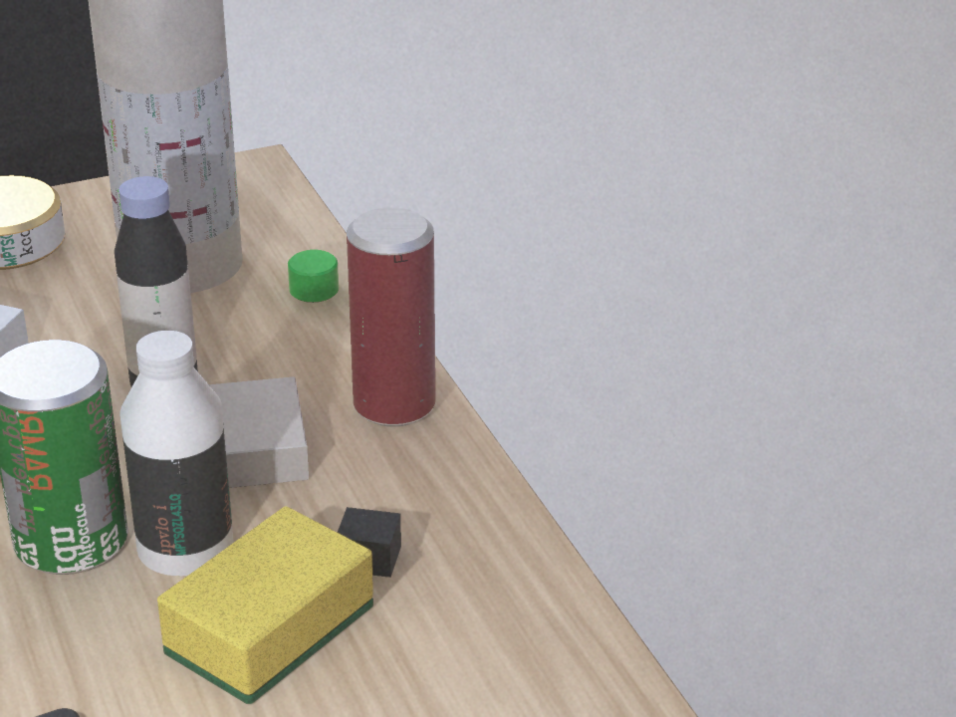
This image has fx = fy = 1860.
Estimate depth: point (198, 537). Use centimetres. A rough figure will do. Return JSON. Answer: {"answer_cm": 105}
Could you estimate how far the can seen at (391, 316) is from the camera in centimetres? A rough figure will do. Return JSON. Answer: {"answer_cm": 113}
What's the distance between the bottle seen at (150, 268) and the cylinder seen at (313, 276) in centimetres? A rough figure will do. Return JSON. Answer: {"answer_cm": 16}
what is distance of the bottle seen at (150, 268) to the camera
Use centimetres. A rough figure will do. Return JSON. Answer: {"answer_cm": 115}
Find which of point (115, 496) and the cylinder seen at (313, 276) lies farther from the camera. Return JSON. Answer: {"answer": "cylinder seen at (313, 276)"}
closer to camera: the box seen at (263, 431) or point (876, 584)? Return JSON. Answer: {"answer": "box seen at (263, 431)"}
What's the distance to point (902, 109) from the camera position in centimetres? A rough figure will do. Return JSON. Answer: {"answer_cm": 299}
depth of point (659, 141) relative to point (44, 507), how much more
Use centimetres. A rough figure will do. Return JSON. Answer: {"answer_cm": 186}
